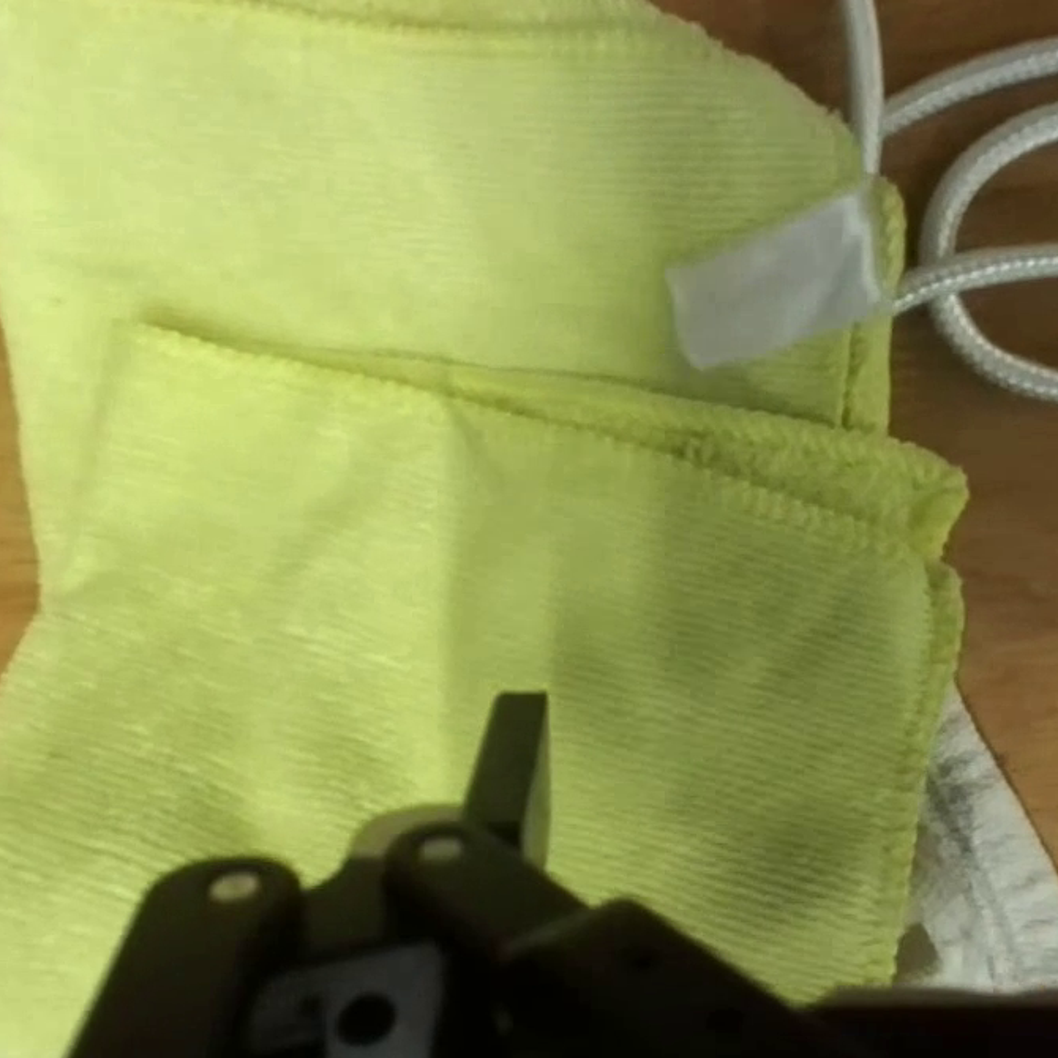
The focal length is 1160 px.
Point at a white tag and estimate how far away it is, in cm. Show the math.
Pixel: (780, 280)
Opposite edges: (675, 326), (872, 250)
Apparent size = sqrt((872 - 675)**2 + (326 - 250)**2) = 211 px
Physical size ~ 3.3 cm
Distance from the camera = focal length * physical size / apparent size = 1160 * 3.3 / 211 = 18.1 cm
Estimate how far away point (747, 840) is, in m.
0.179
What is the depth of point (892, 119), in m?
0.197
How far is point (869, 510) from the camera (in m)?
0.185
